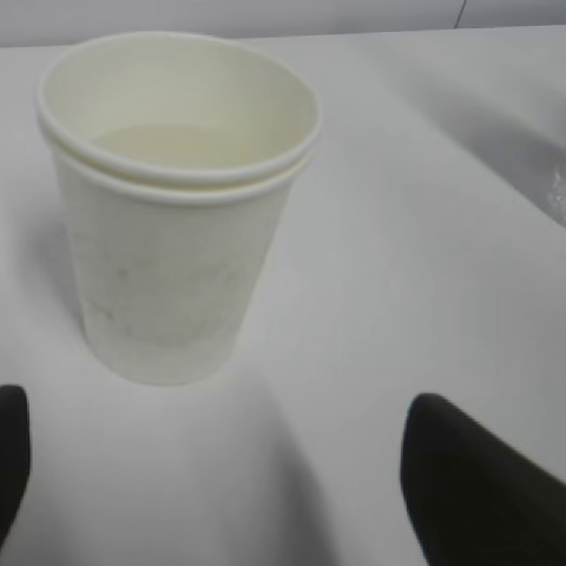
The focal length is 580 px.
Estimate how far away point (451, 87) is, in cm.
38.4
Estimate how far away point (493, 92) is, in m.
0.387
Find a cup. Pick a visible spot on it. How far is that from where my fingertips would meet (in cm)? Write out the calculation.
Where the fingertips would meet: at (223, 416), depth ≈ 12.0 cm
Cup: at (182, 136), depth ≈ 17.6 cm
Forward = object depth - fingertip depth = 17.6 - 12.0 = 5.6 cm
Right of the fingertips ≈ -1.1 cm
Down from the fingertips ≈ -7.0 cm
Distance = sqrt(forward^2 + right^2 + down^2) = sqrt(5.6^2 + (-1.1)^2 + (-7.0)^2) = 9.0 cm
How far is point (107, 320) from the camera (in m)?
0.165
